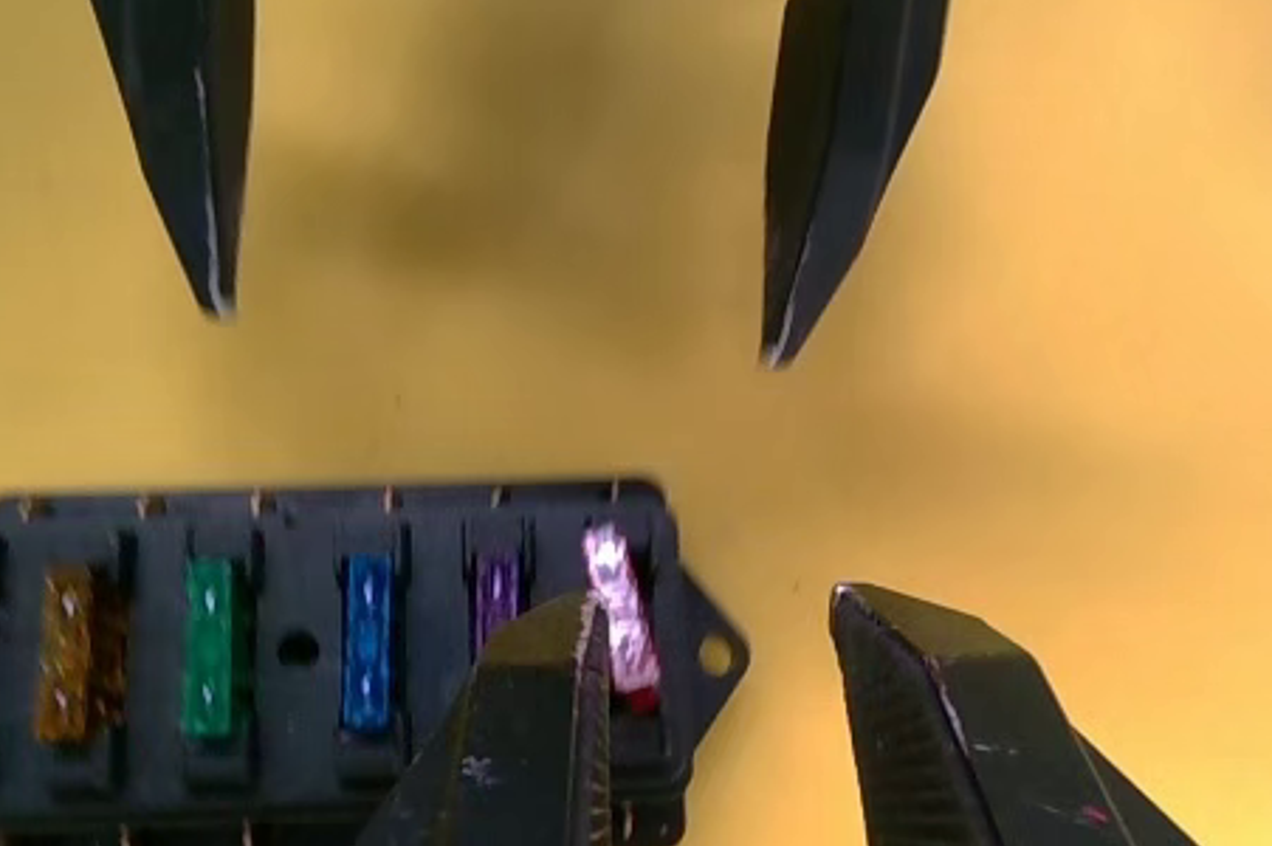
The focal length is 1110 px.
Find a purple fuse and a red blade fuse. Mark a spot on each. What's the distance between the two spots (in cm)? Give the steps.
Purple fuse: pixel (497, 571), depth ≈ 13.7 cm
Red blade fuse: pixel (604, 545), depth ≈ 13.8 cm
Difference across the image ≈ 1.4 cm
Depth difference = 13.8 − 13.7 = 0.1 cm
Distance = √(difference across the image² + depth difference²) = √(1.4² + 0.1²) = 1.4 cm
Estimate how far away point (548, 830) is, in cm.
6.5
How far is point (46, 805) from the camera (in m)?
0.126
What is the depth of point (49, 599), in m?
0.131
